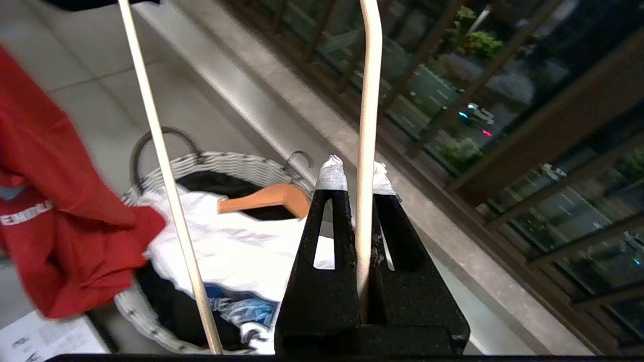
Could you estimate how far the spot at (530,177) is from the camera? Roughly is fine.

27 inches.

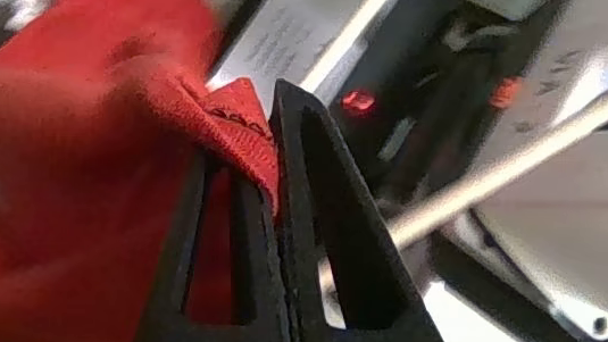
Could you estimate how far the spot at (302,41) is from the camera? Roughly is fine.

25 inches.

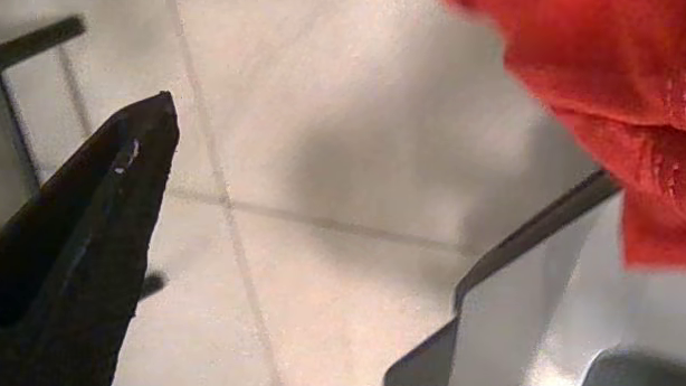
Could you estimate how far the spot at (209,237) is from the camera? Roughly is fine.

41 inches.

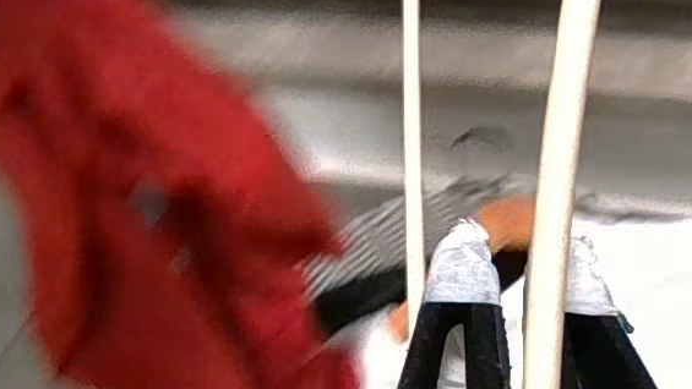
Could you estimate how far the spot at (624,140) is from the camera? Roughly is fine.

34 inches.

